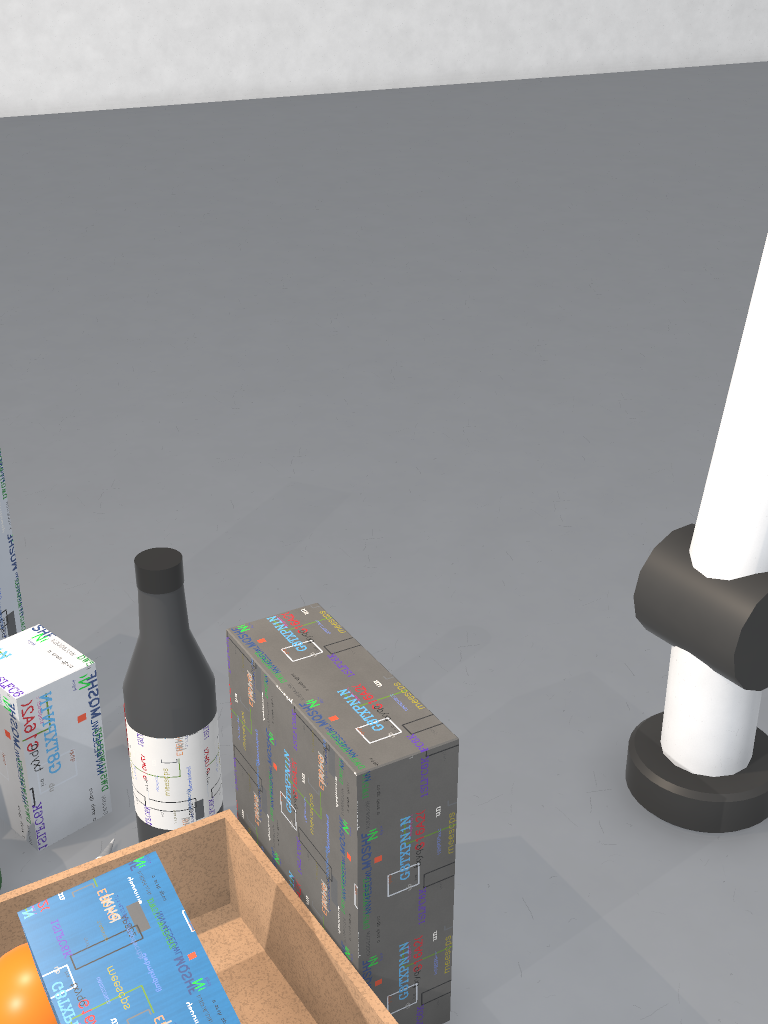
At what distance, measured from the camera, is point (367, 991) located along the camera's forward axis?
73.2cm

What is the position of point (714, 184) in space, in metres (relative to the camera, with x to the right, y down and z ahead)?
(0.663, -0.657, 2.700)

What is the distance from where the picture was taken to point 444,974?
2.584ft

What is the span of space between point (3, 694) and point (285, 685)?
24.2 cm

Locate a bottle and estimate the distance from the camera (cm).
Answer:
[170,706], 85.8 cm

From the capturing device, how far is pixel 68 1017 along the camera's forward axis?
0.646 m

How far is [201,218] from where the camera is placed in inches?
96.89

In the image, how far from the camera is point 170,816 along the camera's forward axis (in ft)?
2.942

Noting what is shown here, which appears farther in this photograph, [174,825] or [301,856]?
[174,825]

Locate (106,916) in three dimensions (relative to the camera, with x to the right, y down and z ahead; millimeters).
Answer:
(-141, 206, 686)

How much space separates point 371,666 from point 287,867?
0.141 metres

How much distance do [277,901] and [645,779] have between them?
30.0cm

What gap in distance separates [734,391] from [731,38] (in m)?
3.532

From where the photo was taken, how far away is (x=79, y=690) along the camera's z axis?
3.014 feet

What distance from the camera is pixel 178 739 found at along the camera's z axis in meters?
0.870

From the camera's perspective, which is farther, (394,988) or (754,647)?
(754,647)

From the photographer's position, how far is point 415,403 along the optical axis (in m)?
1.674

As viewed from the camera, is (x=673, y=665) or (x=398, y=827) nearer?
(x=398, y=827)
